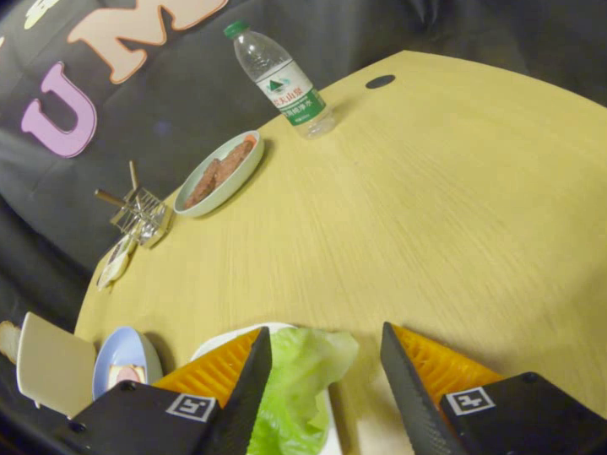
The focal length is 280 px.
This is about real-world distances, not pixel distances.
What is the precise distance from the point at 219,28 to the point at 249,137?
14.19 inches

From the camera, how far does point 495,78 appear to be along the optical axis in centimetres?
26.3

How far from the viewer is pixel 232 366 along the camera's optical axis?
10.6 centimetres

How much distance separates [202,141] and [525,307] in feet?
2.536

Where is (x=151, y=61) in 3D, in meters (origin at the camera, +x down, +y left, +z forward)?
(-0.473, 0.399, 0.494)

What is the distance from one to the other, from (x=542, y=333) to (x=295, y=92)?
394 millimetres

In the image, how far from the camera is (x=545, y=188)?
145 mm

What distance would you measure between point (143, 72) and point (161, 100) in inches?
4.45

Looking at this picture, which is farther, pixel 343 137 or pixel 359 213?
pixel 343 137

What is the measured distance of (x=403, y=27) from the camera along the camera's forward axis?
0.491m

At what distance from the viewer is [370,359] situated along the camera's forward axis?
151mm

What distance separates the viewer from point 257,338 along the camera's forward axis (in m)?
0.132

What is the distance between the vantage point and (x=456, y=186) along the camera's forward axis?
199 millimetres

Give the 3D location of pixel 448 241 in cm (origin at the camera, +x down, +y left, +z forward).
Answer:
(1.2, -10.0, 17.4)

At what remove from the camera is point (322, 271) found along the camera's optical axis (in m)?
0.227

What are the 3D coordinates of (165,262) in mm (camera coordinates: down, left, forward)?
(65, 230, 418)

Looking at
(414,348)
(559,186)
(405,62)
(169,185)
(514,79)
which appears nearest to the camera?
(414,348)

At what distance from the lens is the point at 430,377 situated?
8.5 centimetres

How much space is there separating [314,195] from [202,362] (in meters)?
0.235

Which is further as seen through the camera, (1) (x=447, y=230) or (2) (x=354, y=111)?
(2) (x=354, y=111)

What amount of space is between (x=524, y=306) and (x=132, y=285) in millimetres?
574

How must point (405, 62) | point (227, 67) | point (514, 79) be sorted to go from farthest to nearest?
1. point (227, 67)
2. point (405, 62)
3. point (514, 79)

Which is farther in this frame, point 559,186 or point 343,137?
point 343,137
